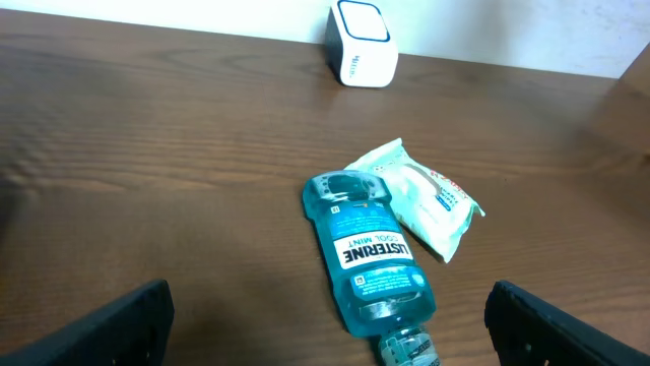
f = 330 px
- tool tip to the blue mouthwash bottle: 129 millimeters.
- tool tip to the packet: 213 millimeters.
